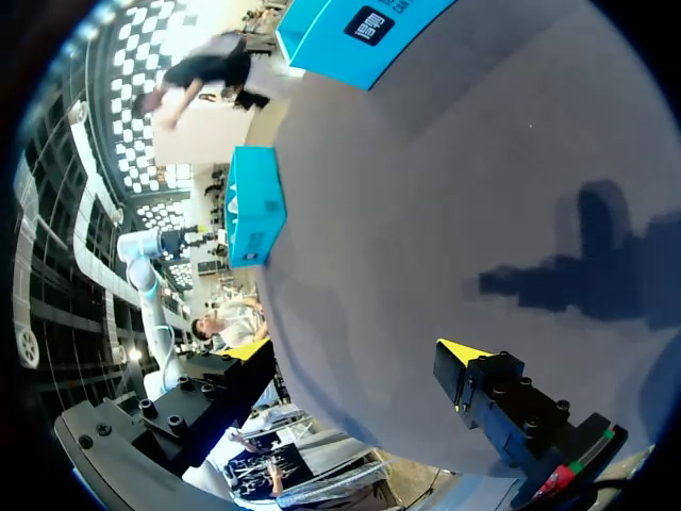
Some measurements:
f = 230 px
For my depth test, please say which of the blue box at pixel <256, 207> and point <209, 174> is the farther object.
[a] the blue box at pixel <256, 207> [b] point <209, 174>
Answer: b
